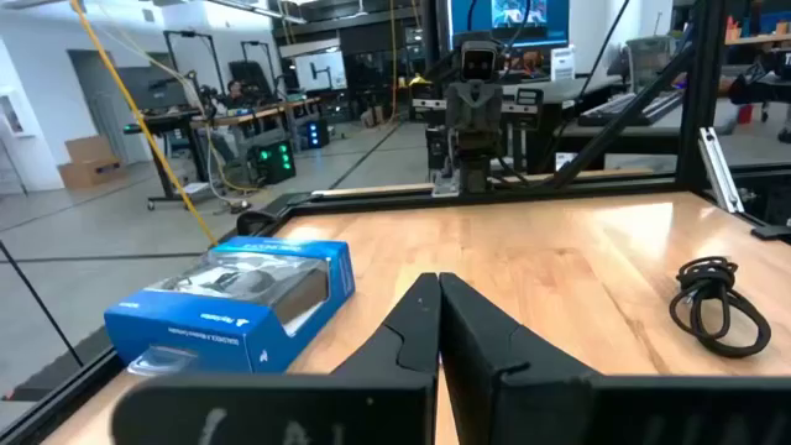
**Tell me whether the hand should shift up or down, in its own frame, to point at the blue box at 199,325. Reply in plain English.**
Go down.

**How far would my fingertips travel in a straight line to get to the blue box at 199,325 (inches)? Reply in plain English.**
My estimate: 11.6 inches.

